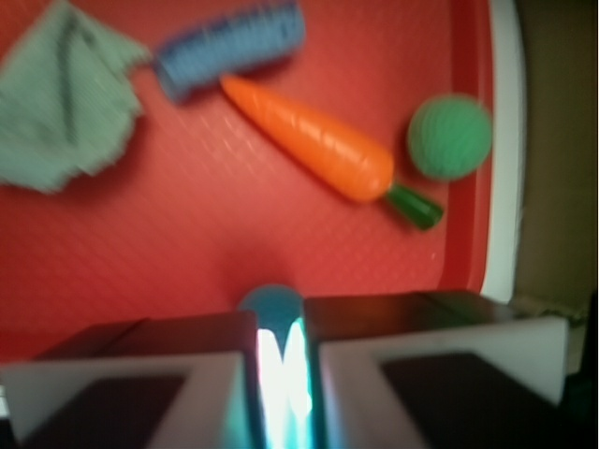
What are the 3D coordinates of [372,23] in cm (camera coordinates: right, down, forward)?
(4.7, -10.9, 15.7)

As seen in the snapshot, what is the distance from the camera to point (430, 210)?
0.150 meters

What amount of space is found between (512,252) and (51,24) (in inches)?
11.04

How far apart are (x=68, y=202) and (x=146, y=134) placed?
5.3 centimetres

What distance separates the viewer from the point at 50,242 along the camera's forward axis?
0.153 m

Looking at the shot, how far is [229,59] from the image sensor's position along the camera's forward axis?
13.3 cm

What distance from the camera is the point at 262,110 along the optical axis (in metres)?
0.144

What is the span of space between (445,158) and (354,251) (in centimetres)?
6.7

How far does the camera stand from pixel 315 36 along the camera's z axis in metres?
0.154

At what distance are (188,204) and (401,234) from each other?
11.9 centimetres

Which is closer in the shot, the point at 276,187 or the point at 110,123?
the point at 110,123

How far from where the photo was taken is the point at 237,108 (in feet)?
0.509

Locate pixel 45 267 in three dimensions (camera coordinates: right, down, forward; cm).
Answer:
(-12.5, 2.0, 15.4)

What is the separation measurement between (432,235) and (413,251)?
0.015m

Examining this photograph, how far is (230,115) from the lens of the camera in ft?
0.510

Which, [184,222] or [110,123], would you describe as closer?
[110,123]

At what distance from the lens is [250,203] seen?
0.536 ft

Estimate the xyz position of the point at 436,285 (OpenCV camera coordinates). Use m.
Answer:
(0.092, 0.034, 0.183)

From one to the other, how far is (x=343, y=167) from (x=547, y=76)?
142 mm

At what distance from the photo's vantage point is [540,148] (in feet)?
0.571
